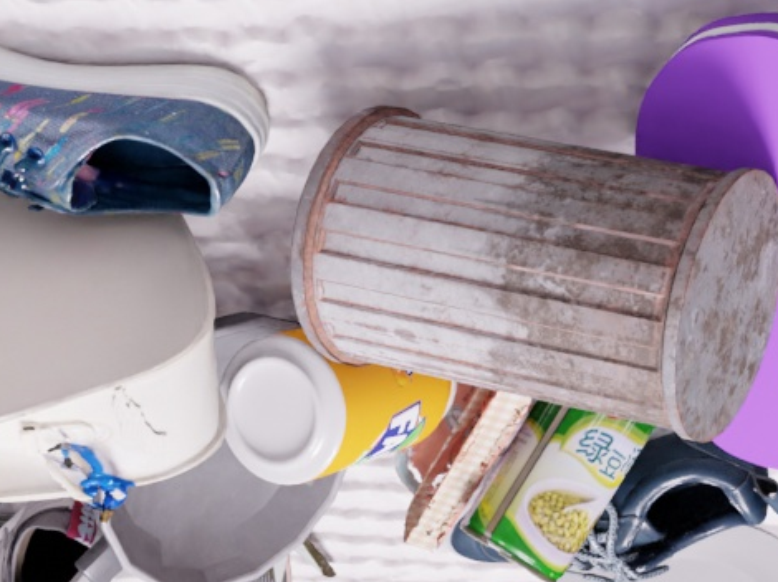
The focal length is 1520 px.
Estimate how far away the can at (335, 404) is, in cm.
83.5
